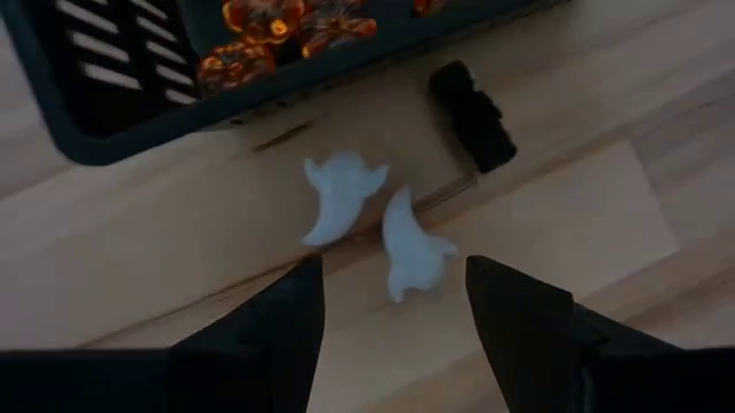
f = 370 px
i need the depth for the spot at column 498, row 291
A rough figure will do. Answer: 85 mm
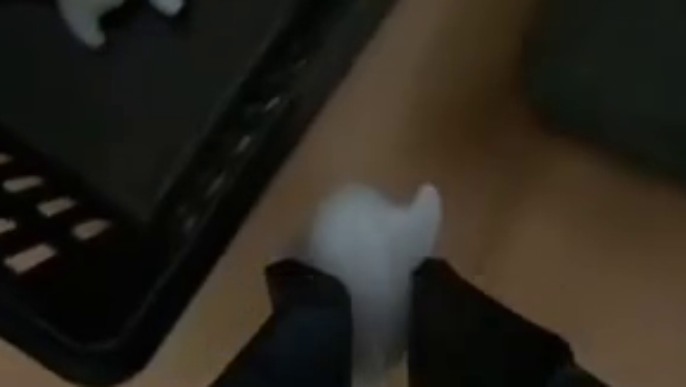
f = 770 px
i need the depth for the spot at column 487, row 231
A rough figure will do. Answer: 151 mm
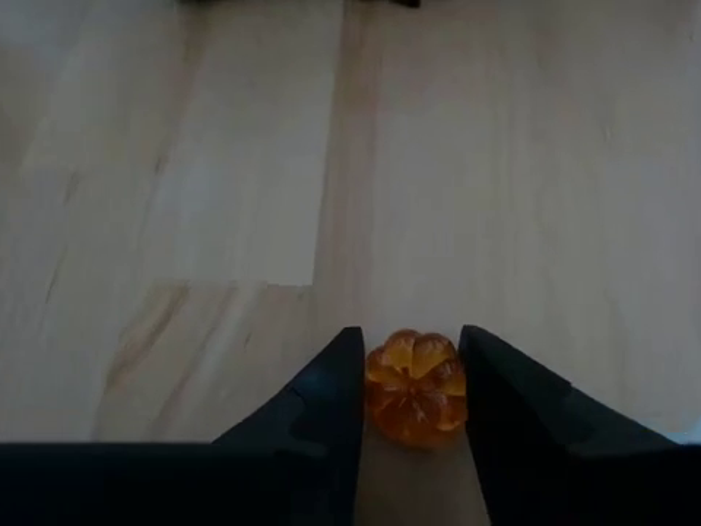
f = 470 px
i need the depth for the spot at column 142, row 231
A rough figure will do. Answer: 117 mm
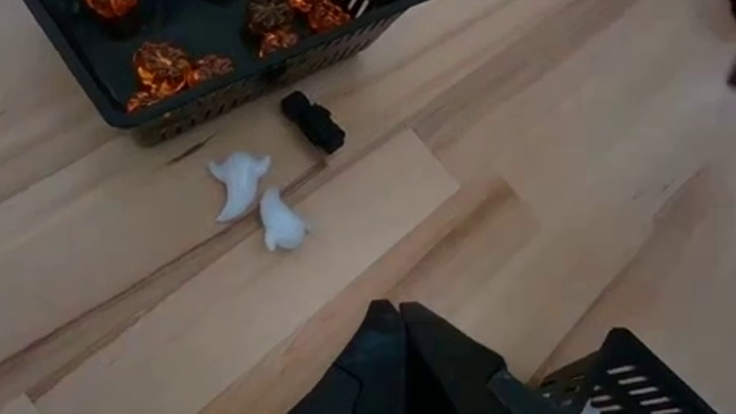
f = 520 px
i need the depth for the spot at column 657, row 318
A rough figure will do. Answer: 285 mm
